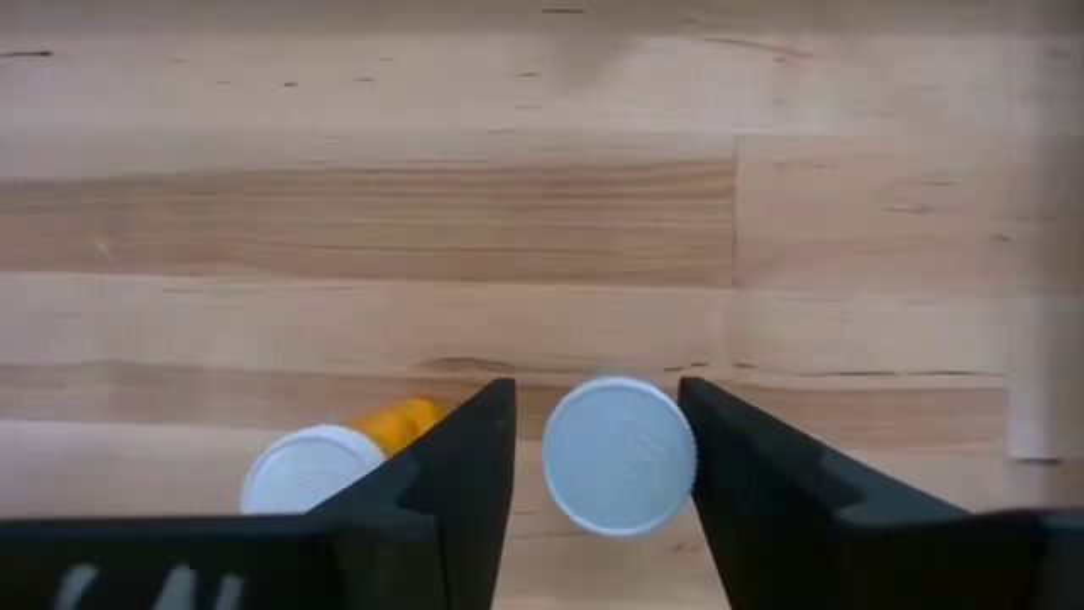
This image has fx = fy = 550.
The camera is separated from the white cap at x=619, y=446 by 0.09 m.
